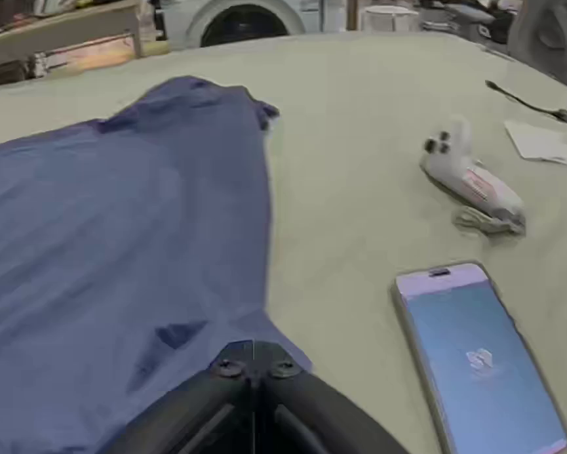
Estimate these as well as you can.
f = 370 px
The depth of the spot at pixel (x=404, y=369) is 8.1 in.
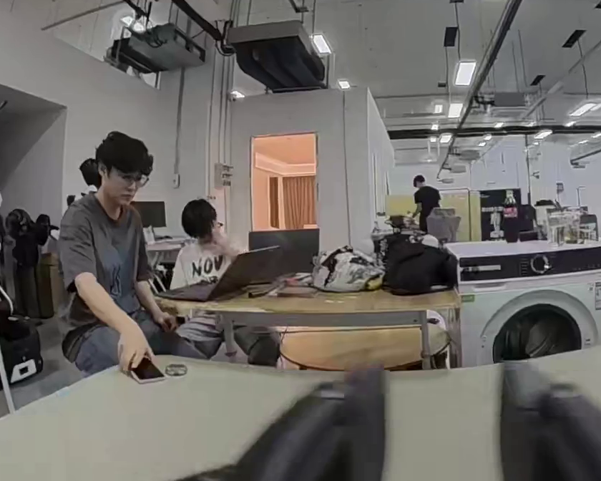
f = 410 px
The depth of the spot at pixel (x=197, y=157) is 244.0 in.
